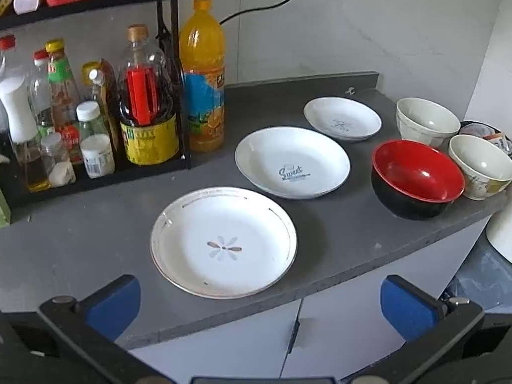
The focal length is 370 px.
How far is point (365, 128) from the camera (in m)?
0.812
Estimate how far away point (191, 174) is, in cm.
66.6
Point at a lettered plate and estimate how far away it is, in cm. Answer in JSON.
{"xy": [291, 162], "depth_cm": 70.2}
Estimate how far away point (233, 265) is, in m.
0.508
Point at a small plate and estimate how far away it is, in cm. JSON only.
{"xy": [342, 118], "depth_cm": 84.6}
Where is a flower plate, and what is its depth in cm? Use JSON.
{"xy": [222, 242], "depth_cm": 53.8}
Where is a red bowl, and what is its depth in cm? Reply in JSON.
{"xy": [417, 178], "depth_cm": 64.8}
